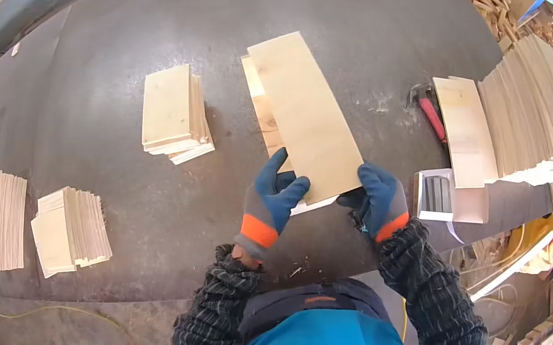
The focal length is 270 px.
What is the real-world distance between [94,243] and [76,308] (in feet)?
4.65

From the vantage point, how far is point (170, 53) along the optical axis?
81.9cm

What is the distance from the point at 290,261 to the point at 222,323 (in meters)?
0.31

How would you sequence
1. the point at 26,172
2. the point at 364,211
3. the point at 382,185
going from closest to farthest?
the point at 382,185
the point at 364,211
the point at 26,172

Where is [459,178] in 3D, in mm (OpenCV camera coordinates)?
(507, 4, 635)

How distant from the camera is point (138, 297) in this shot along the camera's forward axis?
0.65 metres

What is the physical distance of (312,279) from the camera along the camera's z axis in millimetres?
647

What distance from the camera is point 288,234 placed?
0.66 m

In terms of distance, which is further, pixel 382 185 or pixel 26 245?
pixel 26 245

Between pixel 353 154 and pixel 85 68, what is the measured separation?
41.50 inches

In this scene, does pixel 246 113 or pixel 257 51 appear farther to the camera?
pixel 246 113

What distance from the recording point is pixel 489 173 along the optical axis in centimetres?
64.6

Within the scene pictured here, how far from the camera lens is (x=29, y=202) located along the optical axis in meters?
0.73

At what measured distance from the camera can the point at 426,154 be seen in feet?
2.27

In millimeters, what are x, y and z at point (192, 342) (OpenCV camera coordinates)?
(-129, 256, 343)

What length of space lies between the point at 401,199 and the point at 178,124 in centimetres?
45.6

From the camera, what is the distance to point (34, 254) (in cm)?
68.3

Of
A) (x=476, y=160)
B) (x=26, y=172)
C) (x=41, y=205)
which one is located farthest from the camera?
(x=26, y=172)

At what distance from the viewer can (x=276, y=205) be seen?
40.0 centimetres

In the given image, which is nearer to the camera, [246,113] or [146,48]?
[246,113]

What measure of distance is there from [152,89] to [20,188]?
735mm

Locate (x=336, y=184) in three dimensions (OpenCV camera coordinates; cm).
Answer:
(9.6, 1.8, 43.7)

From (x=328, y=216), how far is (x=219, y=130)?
366 mm
